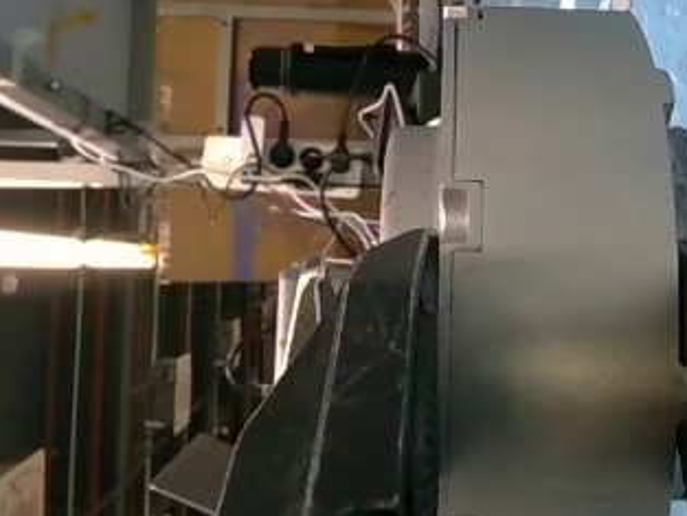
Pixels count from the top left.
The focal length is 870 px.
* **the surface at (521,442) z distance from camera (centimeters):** 8.9
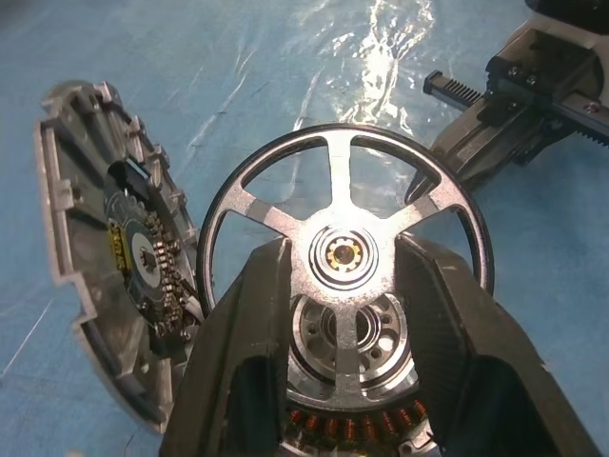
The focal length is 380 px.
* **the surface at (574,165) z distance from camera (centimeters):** 23.0
